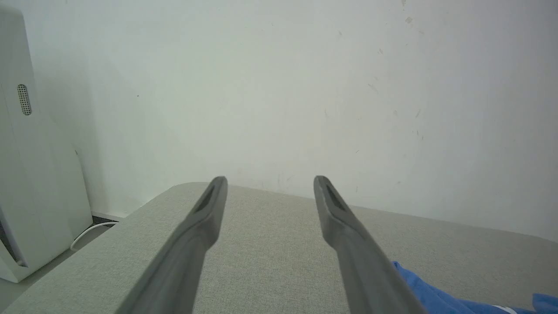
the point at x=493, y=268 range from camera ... 14 in
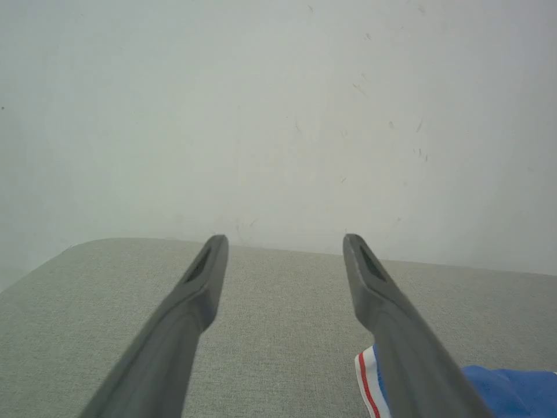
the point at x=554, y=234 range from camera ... 27 in
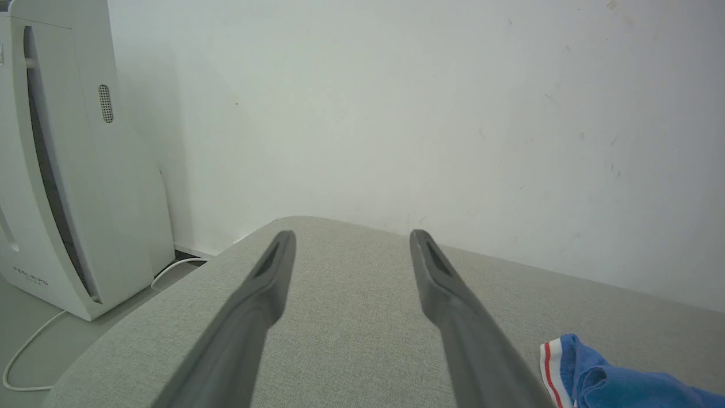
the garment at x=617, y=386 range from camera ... 9 in
